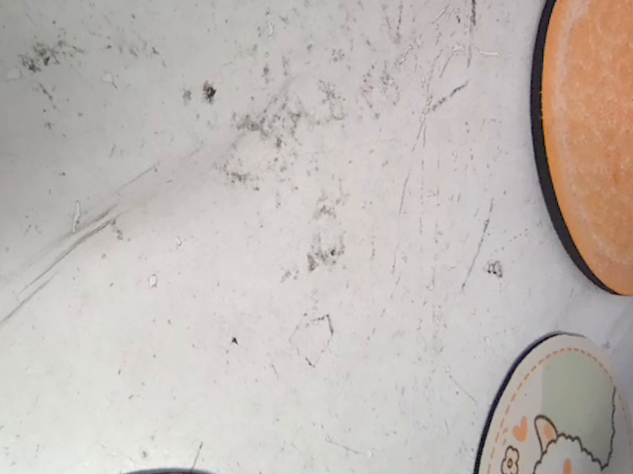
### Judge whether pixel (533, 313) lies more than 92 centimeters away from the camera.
no

